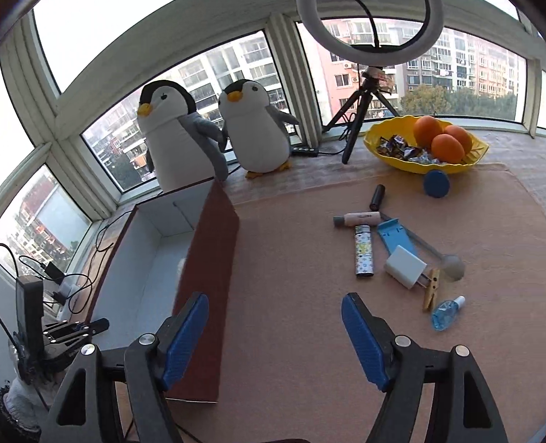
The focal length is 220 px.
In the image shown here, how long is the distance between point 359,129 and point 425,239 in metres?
0.256

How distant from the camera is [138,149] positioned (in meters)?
0.575

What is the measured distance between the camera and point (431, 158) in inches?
13.42

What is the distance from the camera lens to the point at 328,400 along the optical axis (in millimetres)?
174

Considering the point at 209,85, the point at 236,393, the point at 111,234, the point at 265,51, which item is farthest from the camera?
the point at 111,234

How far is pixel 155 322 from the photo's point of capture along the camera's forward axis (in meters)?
0.300

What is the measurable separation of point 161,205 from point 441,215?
49.0cm

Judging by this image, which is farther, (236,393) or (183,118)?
(183,118)

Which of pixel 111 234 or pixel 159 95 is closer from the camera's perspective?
pixel 159 95

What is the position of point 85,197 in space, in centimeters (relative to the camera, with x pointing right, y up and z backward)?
(-64.5, 9.7, -56.2)

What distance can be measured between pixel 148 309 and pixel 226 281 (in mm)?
164

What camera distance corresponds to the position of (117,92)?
1.296 ft

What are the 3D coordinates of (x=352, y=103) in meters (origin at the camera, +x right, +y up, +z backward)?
(0.171, 0.260, -0.415)

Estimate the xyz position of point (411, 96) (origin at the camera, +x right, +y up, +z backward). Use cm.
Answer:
(36.6, 34.3, -44.1)

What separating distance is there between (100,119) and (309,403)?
0.818m

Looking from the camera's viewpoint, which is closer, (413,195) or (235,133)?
(413,195)

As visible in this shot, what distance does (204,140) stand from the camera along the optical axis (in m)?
0.450

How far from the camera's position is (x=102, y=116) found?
0.469 metres

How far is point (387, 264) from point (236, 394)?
0.242 m

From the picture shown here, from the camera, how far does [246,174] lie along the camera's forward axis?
1.710ft

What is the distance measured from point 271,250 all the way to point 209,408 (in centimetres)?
24.8

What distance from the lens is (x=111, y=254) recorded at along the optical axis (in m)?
0.297

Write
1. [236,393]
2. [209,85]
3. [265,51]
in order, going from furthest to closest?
1. [209,85]
2. [265,51]
3. [236,393]
